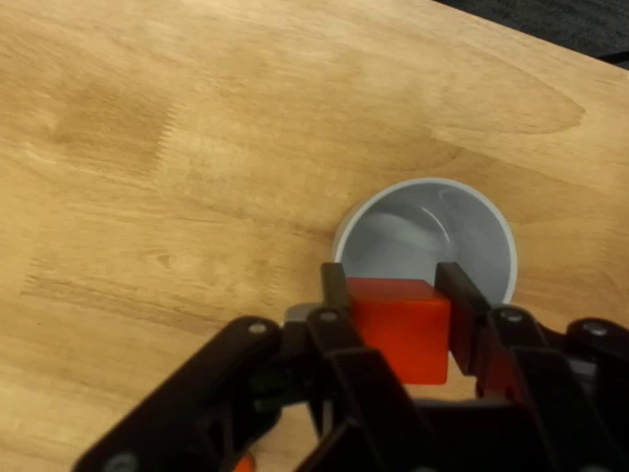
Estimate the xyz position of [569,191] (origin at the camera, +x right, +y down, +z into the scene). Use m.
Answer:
(0.151, -0.027, 0.289)

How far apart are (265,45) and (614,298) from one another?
25.7 cm

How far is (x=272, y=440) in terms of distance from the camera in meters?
0.286

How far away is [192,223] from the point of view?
0.269 meters

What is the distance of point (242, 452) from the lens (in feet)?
0.357

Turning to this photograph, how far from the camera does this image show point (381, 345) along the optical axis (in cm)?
15.0

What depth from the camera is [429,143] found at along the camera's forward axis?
278mm

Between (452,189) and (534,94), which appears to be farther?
(534,94)

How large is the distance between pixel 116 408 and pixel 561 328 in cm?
27.0

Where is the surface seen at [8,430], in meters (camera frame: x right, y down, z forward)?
(-0.175, 0.111, 0.269)

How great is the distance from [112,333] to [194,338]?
46mm

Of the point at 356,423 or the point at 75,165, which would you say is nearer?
the point at 356,423

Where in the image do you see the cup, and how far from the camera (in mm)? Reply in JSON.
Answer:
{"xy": [427, 227], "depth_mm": 276}

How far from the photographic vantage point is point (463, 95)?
0.908 ft

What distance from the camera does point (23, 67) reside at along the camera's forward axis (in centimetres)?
25.1

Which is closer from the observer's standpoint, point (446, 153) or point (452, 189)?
point (452, 189)

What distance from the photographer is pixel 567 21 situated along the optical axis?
1038 millimetres

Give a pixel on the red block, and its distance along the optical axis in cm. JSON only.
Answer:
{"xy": [405, 338], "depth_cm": 15.0}

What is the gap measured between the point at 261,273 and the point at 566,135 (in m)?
0.195

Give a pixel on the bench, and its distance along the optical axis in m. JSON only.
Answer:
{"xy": [143, 196], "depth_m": 0.264}
